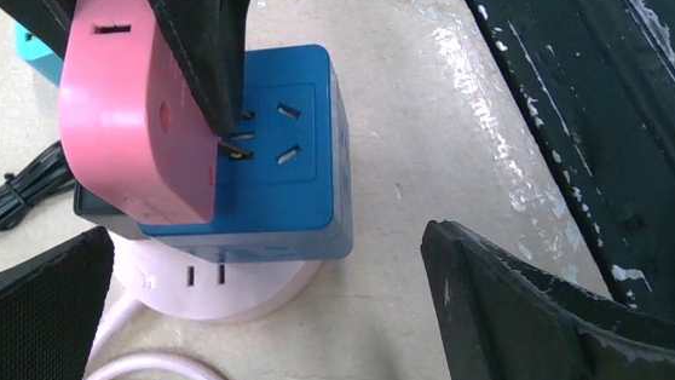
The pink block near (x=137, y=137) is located 0.067 m from the end effector's fingertips.
